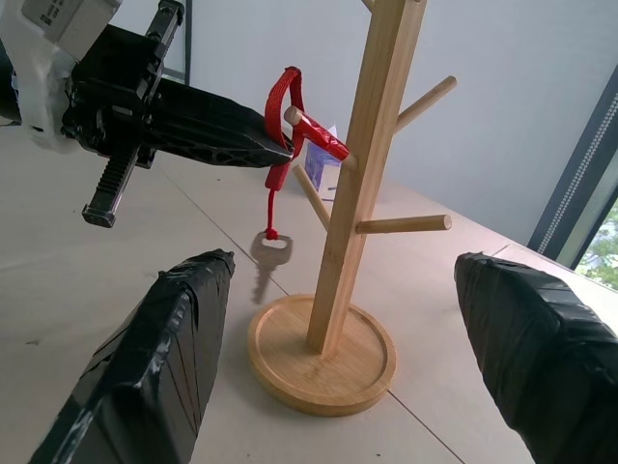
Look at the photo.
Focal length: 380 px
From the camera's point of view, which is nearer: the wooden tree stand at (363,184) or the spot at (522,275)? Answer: the spot at (522,275)
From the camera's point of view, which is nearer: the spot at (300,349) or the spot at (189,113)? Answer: the spot at (189,113)
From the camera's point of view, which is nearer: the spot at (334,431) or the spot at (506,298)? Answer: the spot at (506,298)
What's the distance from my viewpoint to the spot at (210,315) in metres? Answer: 0.081 m
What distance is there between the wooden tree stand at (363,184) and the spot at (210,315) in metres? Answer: 0.148 m
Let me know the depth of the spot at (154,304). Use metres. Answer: 0.068 m
